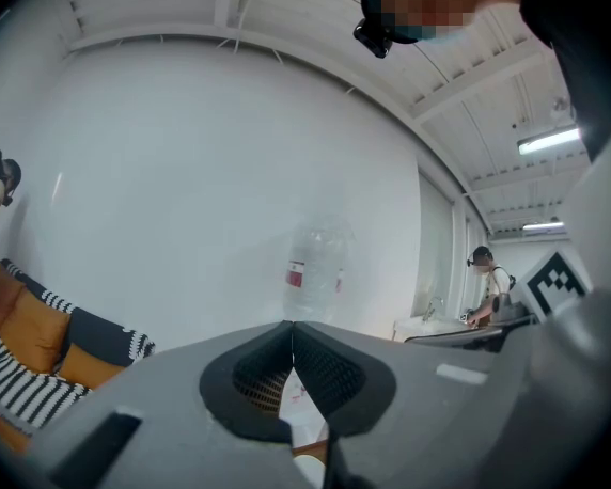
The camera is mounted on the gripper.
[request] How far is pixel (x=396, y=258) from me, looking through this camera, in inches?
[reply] 47.7 inches or so.
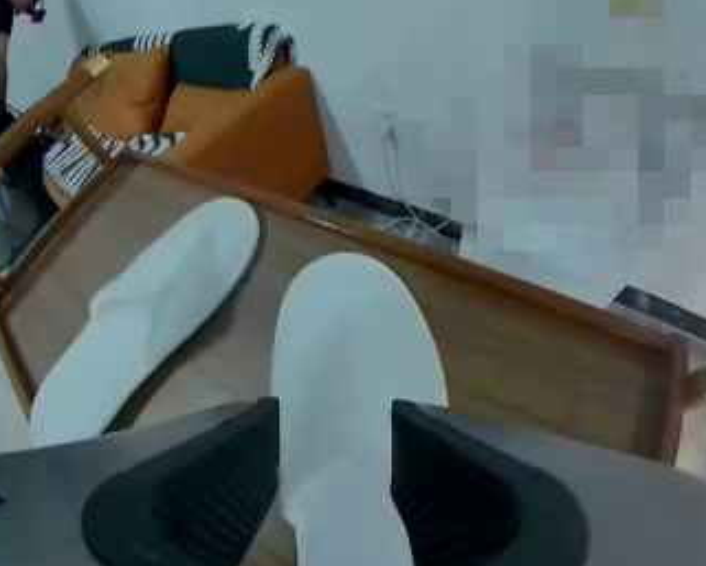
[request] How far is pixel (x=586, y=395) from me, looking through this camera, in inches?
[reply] 7.1 inches or so.
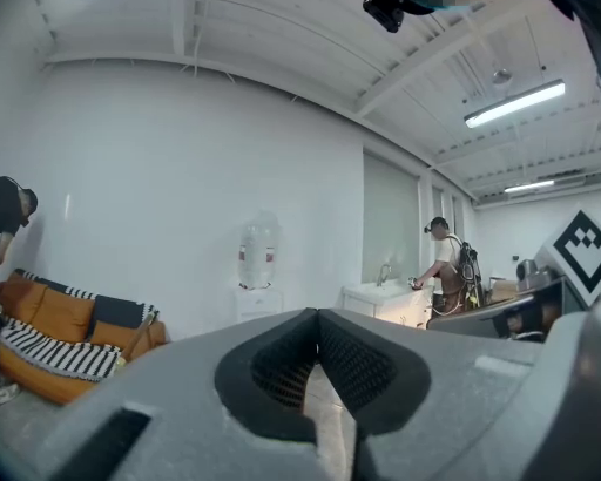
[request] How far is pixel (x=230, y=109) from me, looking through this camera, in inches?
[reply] 53.0 inches or so.
